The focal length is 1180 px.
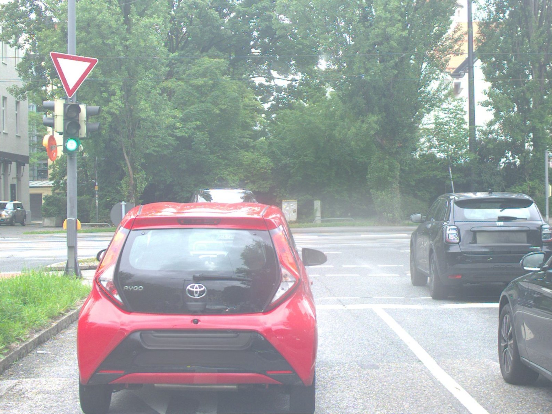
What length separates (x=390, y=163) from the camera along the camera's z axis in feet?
170

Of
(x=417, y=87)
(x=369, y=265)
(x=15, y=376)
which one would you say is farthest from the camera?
(x=417, y=87)

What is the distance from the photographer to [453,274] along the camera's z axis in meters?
16.1

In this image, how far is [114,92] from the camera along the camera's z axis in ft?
187

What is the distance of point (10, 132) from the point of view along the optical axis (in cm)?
7258

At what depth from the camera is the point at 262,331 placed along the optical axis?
7499 millimetres

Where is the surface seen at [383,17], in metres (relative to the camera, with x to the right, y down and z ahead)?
(4.71, -8.24, 51.78)

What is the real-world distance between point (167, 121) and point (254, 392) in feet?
144

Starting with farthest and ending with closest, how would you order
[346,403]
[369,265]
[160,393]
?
[369,265] > [346,403] > [160,393]

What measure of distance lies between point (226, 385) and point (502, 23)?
53.8 m

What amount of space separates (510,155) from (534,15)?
23.8ft

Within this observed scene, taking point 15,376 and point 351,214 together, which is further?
point 351,214

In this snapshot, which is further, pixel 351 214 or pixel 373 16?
pixel 351 214

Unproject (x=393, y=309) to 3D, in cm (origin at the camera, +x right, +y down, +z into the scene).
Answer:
(154, 133, 1549)

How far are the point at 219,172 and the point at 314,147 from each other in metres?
5.55

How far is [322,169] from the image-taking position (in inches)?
2292

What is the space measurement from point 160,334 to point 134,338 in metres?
0.17

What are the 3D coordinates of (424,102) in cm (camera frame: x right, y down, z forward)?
(635, -444, 5050)

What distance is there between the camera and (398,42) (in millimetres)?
48520

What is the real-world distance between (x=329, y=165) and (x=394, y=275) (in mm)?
37327

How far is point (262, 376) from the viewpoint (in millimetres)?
7449

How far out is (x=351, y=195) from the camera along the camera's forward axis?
58.5m

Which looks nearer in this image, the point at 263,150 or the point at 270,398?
the point at 270,398
